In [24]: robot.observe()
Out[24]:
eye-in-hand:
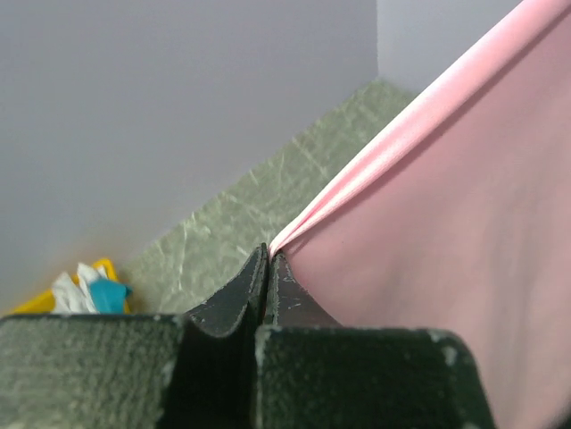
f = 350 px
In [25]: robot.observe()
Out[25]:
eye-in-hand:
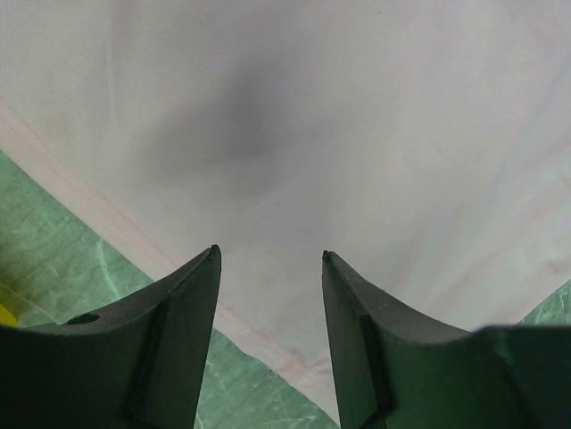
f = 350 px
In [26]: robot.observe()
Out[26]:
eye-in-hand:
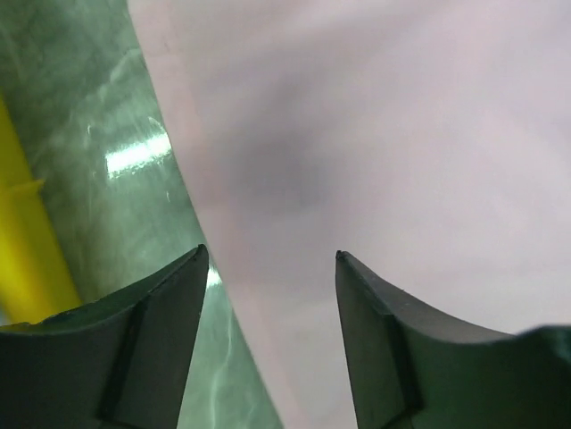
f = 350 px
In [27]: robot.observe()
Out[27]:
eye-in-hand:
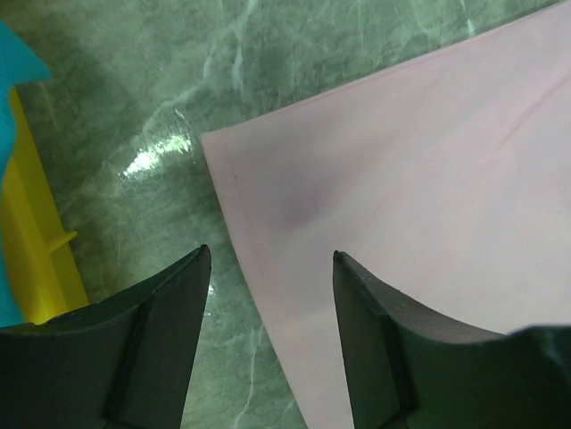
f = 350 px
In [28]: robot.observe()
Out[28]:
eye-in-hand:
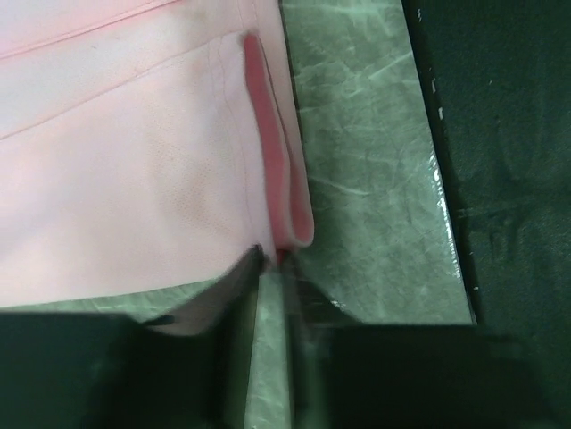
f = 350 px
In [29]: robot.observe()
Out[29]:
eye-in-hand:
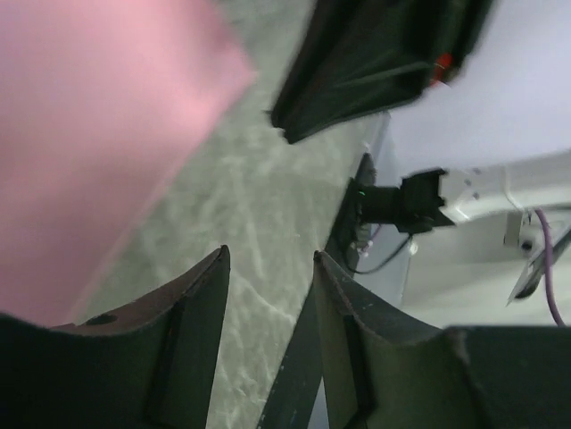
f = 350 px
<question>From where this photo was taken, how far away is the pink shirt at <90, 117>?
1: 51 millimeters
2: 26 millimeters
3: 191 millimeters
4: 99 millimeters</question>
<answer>3</answer>
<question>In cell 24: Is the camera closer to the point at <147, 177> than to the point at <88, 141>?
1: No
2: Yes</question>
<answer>1</answer>
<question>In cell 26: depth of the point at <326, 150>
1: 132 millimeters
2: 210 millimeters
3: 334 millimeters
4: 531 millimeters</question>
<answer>2</answer>
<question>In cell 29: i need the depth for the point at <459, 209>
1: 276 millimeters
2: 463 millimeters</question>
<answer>2</answer>
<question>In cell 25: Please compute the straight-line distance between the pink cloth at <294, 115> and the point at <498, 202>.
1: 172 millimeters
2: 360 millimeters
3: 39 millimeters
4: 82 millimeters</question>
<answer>1</answer>
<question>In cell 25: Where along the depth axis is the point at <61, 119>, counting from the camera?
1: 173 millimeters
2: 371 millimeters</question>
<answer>1</answer>
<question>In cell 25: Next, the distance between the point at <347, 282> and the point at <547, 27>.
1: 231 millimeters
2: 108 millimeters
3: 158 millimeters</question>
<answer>1</answer>
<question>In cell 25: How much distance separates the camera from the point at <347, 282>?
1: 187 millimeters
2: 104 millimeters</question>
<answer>2</answer>
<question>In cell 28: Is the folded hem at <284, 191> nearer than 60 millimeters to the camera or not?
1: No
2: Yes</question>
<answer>1</answer>
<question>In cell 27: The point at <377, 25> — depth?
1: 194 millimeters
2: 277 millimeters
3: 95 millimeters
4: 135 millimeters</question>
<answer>1</answer>
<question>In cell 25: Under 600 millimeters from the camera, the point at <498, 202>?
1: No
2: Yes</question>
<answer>2</answer>
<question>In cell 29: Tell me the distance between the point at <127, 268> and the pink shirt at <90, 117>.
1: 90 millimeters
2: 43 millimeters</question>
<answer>1</answer>
